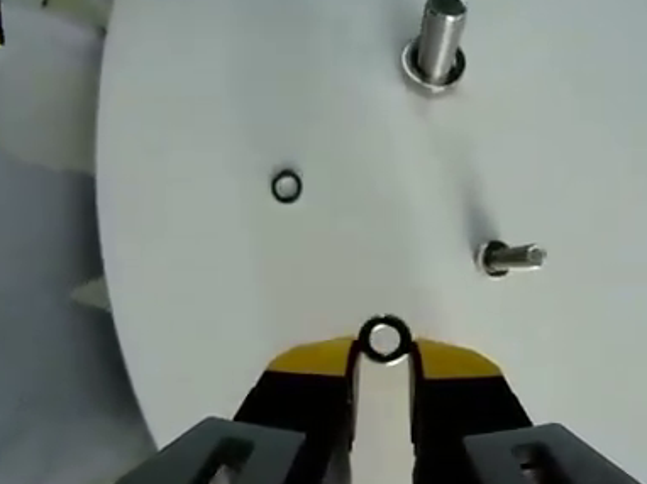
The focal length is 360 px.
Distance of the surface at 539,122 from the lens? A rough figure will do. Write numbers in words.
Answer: Seventeen centimetres
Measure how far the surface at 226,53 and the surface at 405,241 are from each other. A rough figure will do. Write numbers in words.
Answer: Seventeen centimetres
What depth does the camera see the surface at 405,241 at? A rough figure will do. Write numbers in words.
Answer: Eighteen centimetres
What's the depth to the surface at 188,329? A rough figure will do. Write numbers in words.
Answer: Twenty centimetres
